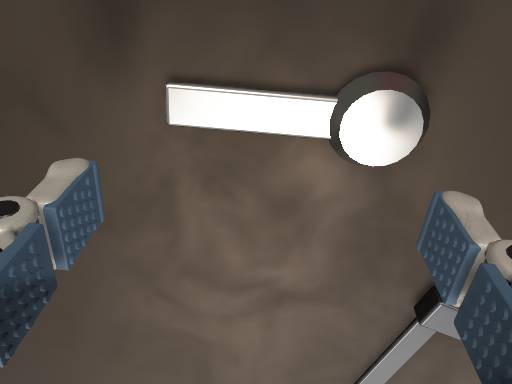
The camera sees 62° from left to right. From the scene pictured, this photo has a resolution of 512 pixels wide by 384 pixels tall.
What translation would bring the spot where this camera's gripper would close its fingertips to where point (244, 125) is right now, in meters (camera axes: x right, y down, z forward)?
(-0.007, -0.033, 0.044)

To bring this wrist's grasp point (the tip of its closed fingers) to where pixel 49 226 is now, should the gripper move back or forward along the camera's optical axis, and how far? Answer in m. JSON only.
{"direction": "back", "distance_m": 0.026}

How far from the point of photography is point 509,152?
189 millimetres

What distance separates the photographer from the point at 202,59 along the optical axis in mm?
176

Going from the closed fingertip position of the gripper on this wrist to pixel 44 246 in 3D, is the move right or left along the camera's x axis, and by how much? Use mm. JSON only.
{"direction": "left", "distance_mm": 56}

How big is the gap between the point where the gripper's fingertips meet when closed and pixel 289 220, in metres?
0.077

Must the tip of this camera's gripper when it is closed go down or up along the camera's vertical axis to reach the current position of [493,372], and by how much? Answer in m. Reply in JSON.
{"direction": "down", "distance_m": 0.037}

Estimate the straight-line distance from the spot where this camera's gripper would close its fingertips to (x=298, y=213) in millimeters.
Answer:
75

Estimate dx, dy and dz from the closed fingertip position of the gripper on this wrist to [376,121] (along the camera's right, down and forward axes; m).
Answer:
(0.047, -0.032, 0.033)

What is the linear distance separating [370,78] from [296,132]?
3.7 cm

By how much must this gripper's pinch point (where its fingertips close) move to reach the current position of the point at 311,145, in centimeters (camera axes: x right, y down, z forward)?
(2.3, -2.5, 5.3)

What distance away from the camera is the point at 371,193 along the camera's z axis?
8.04 inches

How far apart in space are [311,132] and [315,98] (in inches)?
0.60

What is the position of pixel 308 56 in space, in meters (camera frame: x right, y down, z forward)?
(0.021, -0.055, 0.173)

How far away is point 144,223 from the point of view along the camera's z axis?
221 mm

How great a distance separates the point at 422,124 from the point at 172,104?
0.104m

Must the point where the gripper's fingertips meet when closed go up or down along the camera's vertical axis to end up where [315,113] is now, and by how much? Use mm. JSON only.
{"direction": "up", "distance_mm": 37}

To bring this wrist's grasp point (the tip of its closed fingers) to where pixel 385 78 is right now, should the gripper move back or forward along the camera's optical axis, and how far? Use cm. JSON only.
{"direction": "forward", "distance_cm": 3.0}

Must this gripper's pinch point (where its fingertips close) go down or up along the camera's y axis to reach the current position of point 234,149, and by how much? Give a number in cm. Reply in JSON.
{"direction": "up", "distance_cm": 2.3}

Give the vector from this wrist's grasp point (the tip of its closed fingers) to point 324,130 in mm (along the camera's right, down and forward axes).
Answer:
(27, -30, 44)
